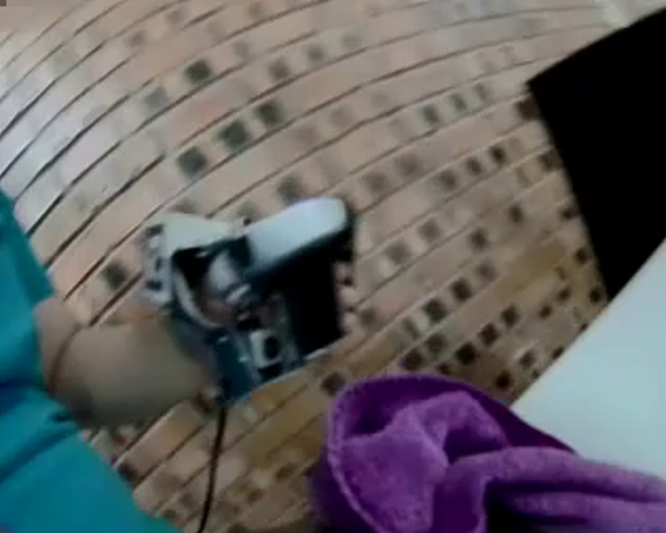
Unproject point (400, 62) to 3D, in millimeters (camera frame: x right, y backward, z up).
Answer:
(98, -556, 372)

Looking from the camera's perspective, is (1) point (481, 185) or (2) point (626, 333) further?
(1) point (481, 185)

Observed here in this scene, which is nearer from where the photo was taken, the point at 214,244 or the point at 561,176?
the point at 214,244

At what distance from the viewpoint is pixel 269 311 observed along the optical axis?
0.830 feet

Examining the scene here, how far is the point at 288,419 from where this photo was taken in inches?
21.02

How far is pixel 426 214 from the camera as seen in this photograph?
56.3cm

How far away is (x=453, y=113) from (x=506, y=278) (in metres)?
0.337

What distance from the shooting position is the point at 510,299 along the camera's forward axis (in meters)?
0.589

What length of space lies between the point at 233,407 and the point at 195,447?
10.4 centimetres

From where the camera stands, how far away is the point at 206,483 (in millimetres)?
512

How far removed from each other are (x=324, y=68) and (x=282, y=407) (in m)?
0.568

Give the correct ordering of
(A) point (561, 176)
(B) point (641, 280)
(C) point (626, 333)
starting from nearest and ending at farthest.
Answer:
(C) point (626, 333) < (B) point (641, 280) < (A) point (561, 176)

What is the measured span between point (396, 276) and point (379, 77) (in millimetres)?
349

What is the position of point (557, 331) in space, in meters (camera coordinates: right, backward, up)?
(0.514, -0.612, -0.130)

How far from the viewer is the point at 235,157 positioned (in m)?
0.520

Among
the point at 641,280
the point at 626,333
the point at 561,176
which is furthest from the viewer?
the point at 561,176

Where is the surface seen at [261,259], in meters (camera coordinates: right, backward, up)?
(-0.044, -0.208, 0.005)

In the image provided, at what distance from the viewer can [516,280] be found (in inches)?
23.33

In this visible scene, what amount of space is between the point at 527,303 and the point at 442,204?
0.285 metres

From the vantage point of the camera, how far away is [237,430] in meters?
0.521

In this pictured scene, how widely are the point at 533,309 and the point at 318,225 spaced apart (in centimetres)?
60.3

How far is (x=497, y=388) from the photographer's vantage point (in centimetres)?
59.1

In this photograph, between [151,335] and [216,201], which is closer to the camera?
[151,335]
